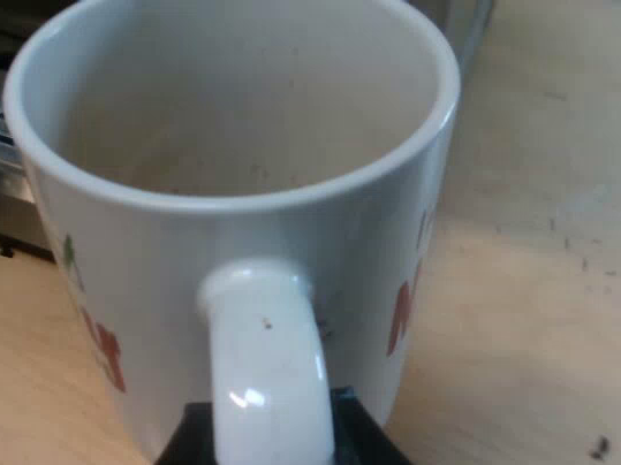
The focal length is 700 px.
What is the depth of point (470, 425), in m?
0.33
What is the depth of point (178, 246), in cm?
11.2
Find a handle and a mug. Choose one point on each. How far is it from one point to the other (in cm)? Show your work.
Handle: at (273, 440), depth ≈ 8.9 cm
Mug: at (233, 158), depth ≈ 18.8 cm
Gap in the image plane ≈ 5.5 cm
Depth gap = 18.8 − 8.9 = 9.9 cm
Total distance = √(gap in the image plane² + depth gap²) = √(5.5² + 9.9²) = 11.3 cm
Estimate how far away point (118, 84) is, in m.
0.16
